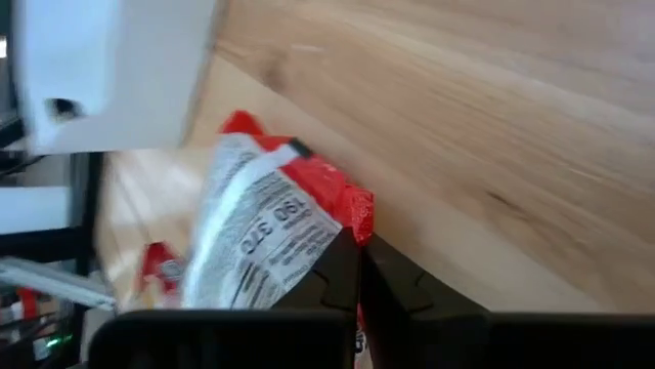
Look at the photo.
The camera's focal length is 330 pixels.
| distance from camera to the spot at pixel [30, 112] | 23.3 cm |
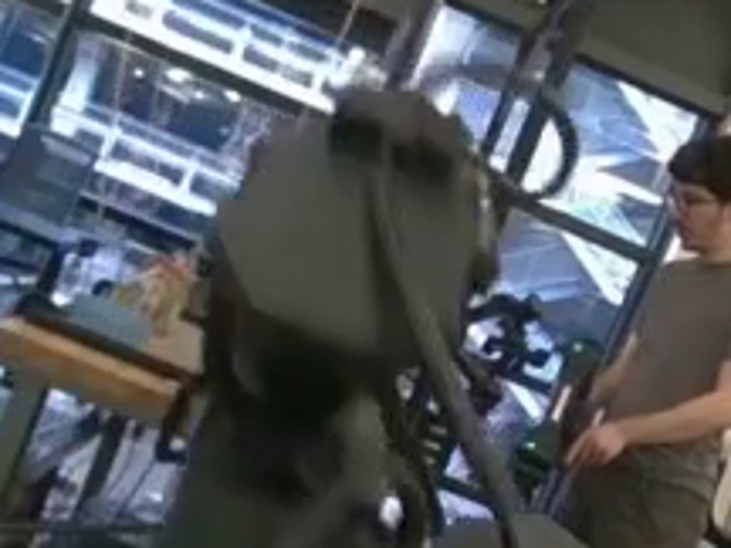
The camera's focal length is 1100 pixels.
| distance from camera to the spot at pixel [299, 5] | 431.3 cm |
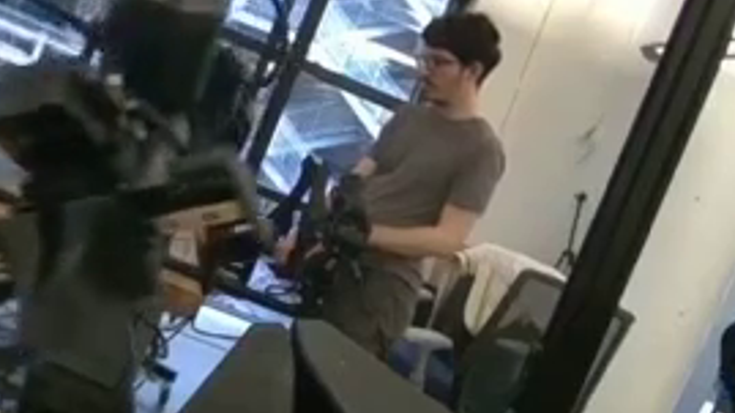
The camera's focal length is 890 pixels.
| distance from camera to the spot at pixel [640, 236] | 76.9 cm |
